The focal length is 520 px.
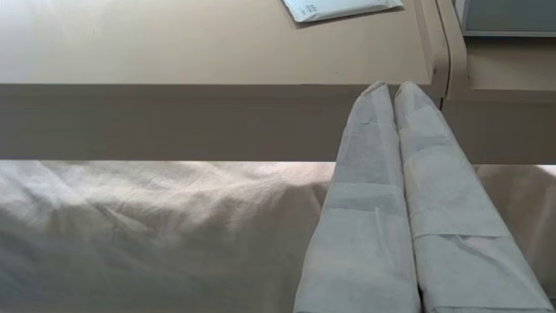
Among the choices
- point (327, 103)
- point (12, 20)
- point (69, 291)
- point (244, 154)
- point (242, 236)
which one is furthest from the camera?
point (69, 291)

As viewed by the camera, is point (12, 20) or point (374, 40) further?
point (12, 20)

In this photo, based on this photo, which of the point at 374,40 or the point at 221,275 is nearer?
the point at 374,40

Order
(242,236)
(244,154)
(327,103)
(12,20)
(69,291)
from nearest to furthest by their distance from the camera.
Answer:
(327,103) → (244,154) → (12,20) → (242,236) → (69,291)

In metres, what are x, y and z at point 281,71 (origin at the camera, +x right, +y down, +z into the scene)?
(0.004, -0.077, 0.473)

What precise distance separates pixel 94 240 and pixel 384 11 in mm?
557

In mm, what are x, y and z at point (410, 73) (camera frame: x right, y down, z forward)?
(119, -75, 453)

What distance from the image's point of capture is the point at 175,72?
0.484m

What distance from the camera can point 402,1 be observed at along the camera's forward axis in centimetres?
55.5

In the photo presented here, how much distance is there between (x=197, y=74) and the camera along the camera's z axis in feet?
1.572

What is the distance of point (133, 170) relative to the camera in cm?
83.9

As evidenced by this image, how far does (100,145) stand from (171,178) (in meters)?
0.294

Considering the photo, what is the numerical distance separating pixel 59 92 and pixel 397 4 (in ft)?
1.119

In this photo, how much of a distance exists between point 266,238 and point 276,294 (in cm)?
9.2

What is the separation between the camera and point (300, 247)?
76.4cm

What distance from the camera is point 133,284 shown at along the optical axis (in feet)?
2.766

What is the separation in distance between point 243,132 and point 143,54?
121mm

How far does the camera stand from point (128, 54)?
1.687 ft

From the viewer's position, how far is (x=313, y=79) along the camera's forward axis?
45.8 centimetres

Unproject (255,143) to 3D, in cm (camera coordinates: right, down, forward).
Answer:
(-2.0, -1.3, 51.0)

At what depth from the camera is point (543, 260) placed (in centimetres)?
73.7

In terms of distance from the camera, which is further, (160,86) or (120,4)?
(120,4)

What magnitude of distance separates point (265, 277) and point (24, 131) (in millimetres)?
400
